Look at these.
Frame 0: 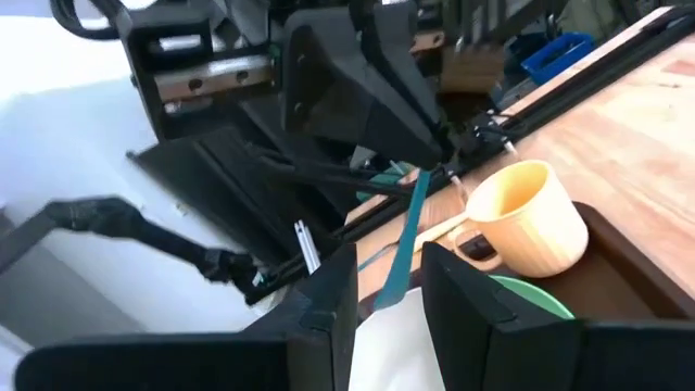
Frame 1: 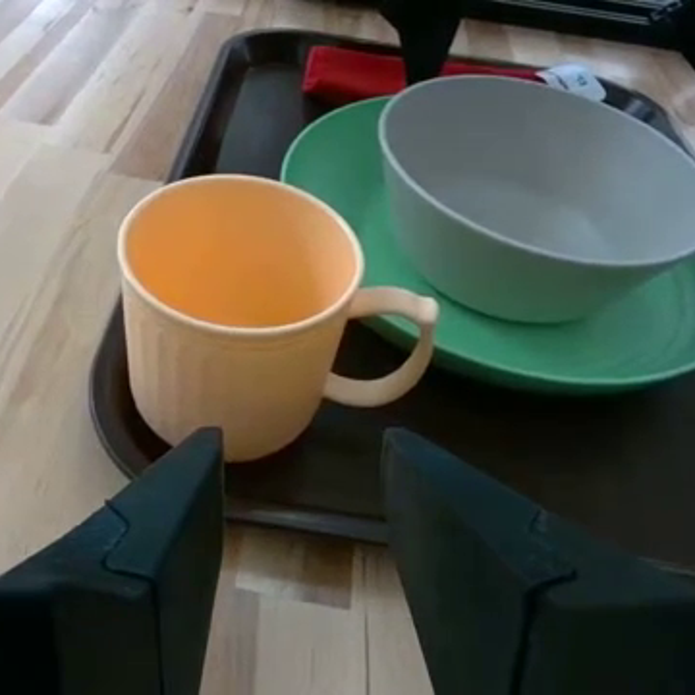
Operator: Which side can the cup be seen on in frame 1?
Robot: Left
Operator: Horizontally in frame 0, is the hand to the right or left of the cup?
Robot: Left
